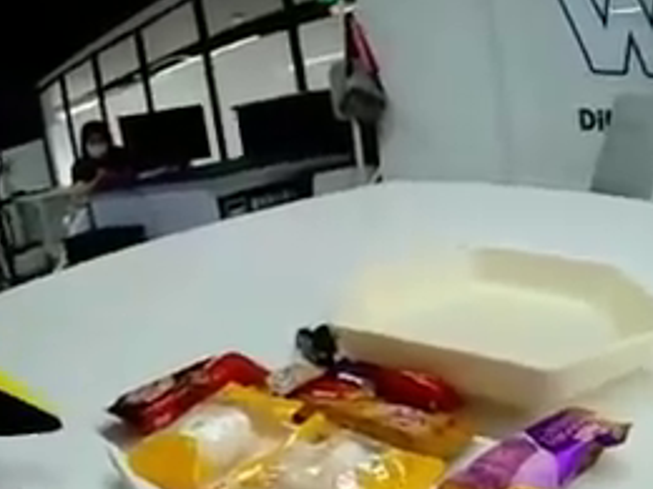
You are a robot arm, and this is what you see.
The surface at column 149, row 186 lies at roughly 262 cm from the camera.
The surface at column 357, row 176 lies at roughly 291 cm from the camera.
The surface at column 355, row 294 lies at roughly 34 cm from the camera.
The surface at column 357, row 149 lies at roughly 287 cm from the camera.
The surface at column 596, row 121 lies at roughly 239 cm from the camera.
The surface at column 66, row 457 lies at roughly 22 cm from the camera.
